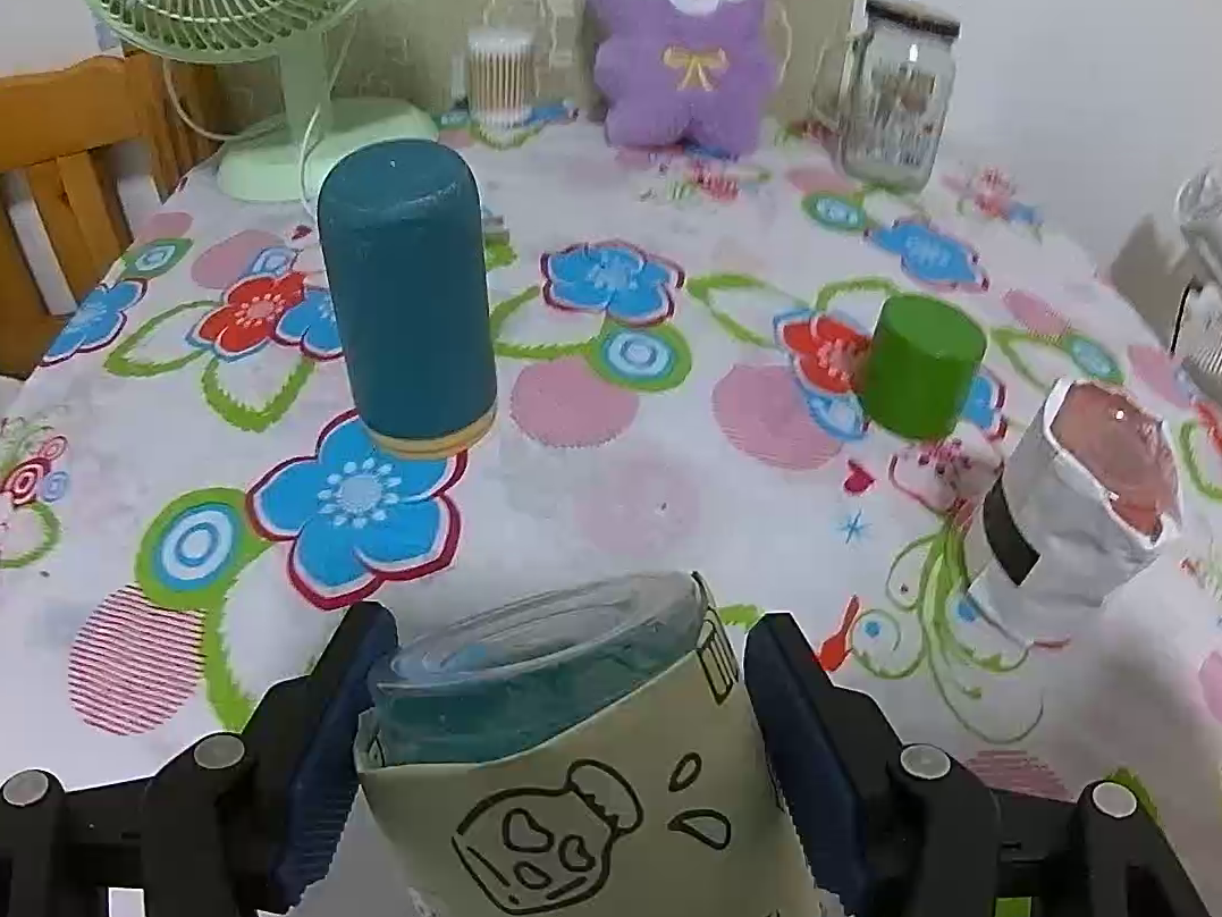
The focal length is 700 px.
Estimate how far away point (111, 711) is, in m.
0.182
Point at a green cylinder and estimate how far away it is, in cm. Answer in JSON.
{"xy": [919, 364], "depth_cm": 25.5}
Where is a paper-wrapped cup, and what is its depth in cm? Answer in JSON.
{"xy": [1081, 509], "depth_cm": 16.6}
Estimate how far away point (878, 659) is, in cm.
20.4
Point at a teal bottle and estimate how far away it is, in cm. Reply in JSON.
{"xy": [406, 296], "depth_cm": 21.5}
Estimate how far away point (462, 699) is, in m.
0.081
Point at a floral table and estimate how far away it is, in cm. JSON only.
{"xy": [673, 461], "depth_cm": 26.5}
